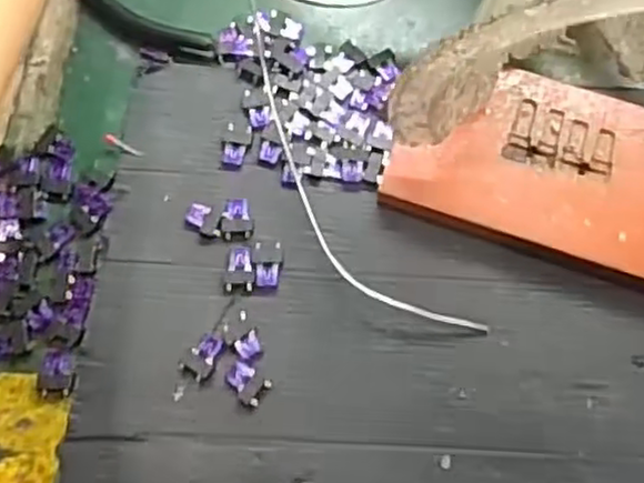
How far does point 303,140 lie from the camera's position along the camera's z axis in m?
0.411

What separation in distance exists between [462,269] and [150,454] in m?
0.173

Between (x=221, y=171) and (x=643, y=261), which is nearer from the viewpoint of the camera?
(x=643, y=261)

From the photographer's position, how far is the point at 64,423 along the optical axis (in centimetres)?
39.4

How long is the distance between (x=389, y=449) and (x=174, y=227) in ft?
0.506

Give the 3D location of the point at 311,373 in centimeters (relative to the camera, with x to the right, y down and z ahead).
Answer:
(-0.4, 6.2, 39.2)

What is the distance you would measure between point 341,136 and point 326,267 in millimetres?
71

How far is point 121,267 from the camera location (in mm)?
405

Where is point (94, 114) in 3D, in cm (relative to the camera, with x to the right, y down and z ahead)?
(-12.5, -7.2, 42.2)

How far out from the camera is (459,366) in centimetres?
38.4

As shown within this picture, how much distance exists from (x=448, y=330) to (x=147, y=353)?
14.9cm

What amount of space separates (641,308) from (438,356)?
110 mm

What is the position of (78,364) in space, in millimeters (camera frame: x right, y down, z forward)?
(-117, 56, 397)

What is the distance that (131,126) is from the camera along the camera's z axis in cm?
41.9

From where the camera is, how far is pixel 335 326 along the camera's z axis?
0.396 meters

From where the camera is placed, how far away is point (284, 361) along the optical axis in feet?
1.290

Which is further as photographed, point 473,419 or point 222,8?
point 222,8

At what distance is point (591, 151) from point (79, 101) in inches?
11.11

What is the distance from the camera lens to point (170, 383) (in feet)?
1.287

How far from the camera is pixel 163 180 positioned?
41.3 centimetres
